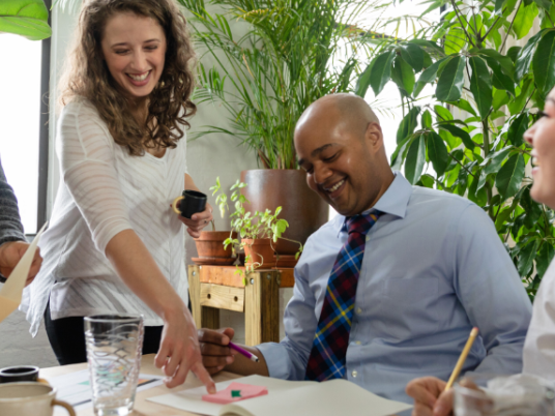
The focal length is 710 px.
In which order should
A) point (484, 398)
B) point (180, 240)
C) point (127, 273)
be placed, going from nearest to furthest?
point (484, 398), point (127, 273), point (180, 240)

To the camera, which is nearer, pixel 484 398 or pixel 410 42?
pixel 484 398

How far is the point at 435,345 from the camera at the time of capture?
1621mm

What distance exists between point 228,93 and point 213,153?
316 mm

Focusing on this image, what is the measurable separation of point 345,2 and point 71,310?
2274 millimetres

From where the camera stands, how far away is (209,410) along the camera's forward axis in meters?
1.14

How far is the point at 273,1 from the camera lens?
326 cm

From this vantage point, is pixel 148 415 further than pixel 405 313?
No

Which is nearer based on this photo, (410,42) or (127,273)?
(127,273)

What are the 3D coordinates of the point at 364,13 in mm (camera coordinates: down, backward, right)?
(-1038, -3771, 468)

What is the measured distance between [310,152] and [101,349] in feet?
2.79

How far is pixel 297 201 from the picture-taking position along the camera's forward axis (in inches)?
123

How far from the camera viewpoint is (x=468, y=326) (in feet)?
5.33

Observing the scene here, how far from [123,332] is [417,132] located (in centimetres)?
180

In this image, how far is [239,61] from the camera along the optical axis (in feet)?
11.7

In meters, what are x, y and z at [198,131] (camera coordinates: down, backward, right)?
(-0.38, -3.54, -0.39)

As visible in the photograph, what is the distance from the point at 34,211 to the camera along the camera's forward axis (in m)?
3.33

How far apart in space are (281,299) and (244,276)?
0.21 metres

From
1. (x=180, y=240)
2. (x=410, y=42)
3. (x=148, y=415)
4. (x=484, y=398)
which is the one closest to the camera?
(x=484, y=398)

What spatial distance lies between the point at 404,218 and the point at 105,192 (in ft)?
2.36

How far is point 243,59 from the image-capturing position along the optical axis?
3534mm

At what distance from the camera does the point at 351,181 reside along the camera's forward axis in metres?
1.79

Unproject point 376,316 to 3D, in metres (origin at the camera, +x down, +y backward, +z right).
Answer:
(0.25, -1.67, 0.23)
